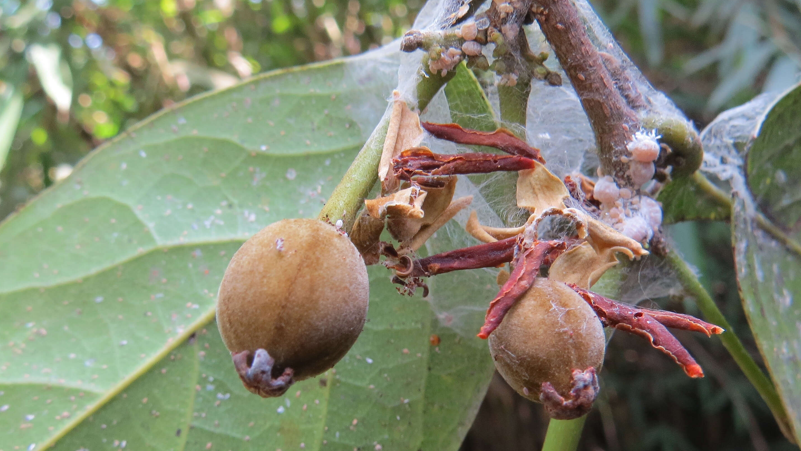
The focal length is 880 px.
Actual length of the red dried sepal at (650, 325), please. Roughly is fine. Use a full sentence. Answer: Taking its longest dimension, the red dried sepal at (650, 325) measures about 15mm.
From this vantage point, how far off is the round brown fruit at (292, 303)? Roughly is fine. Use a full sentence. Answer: The camera sees the round brown fruit at (292, 303) at a depth of 72mm.
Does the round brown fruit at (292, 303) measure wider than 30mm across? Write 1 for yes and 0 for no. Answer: 0
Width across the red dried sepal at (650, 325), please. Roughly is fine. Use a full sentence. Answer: The breadth of the red dried sepal at (650, 325) is about 3mm.
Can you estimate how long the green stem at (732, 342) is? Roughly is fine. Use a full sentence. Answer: The span of the green stem at (732, 342) along its longest direction is 27mm.
